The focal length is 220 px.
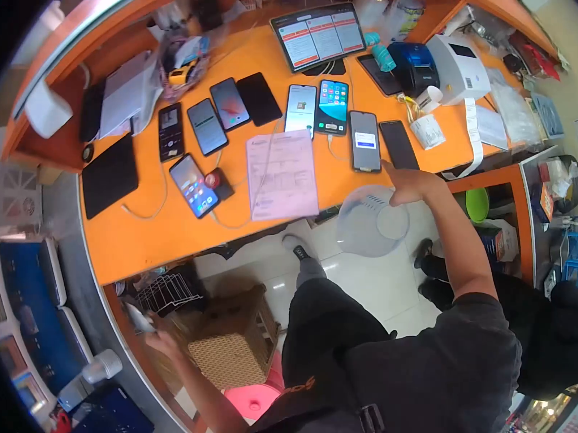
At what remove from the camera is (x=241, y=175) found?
1.708 ft

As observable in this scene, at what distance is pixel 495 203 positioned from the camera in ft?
3.196

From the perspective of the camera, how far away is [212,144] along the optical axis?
520 millimetres

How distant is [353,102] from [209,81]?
416mm

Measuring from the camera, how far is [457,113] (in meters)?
0.558

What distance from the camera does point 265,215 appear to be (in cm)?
52.3

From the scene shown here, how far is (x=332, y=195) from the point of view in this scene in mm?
525

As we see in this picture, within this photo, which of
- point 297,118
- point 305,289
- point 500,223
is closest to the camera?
point 297,118

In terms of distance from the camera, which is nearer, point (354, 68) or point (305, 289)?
point (354, 68)

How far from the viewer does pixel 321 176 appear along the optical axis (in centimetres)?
52.2

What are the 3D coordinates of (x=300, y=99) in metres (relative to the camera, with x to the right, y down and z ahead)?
(0.023, -0.304, 0.523)

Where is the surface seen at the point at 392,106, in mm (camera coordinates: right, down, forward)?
(288, -320, 533)

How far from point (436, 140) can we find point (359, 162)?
237mm

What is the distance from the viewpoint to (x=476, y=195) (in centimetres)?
99.2

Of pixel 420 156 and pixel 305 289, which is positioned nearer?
pixel 420 156

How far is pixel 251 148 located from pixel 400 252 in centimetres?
127.4

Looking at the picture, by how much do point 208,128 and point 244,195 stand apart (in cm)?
20.8

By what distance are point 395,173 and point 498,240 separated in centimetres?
111.8

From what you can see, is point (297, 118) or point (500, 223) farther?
point (500, 223)

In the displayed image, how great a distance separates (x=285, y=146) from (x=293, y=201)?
136 millimetres

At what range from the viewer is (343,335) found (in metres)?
0.481

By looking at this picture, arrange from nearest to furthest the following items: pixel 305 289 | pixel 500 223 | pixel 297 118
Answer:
pixel 297 118
pixel 305 289
pixel 500 223

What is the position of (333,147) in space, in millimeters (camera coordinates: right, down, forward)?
(108, -172, 525)
